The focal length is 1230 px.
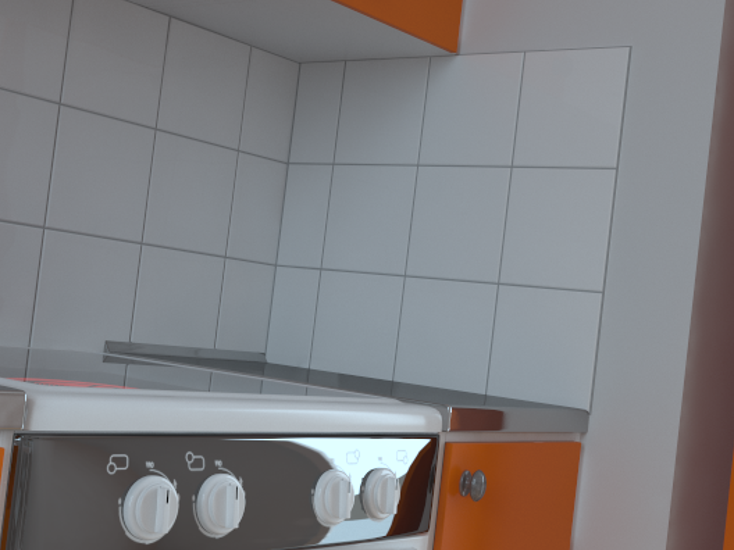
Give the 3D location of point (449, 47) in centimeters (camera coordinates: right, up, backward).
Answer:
(14, 37, -201)

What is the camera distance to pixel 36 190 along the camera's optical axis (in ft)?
6.06

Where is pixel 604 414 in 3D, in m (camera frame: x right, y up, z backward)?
(0.35, -0.21, -1.80)

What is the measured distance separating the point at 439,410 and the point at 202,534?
434 millimetres

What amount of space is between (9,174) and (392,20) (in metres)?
0.61

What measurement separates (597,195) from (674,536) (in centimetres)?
52

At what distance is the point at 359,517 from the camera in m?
1.39

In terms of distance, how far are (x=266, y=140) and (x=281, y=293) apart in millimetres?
274

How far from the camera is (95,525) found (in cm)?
111

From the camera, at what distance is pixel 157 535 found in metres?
1.15

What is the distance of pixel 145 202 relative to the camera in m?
2.01

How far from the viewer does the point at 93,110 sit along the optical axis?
1.92 metres

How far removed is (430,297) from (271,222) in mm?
372

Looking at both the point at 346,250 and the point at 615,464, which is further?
the point at 346,250

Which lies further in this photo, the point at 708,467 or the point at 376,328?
the point at 376,328

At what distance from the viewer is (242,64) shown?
215cm

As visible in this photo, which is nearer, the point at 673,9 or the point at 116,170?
the point at 673,9

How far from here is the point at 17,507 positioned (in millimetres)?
1060

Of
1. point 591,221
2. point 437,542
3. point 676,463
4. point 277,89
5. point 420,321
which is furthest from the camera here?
point 277,89

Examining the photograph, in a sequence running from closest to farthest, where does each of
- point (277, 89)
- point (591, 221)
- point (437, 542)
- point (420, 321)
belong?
point (437, 542), point (591, 221), point (420, 321), point (277, 89)

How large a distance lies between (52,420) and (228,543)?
0.81 ft

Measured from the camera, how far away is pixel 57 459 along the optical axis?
1.08 metres

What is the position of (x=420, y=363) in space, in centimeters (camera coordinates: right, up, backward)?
(9, -14, -202)
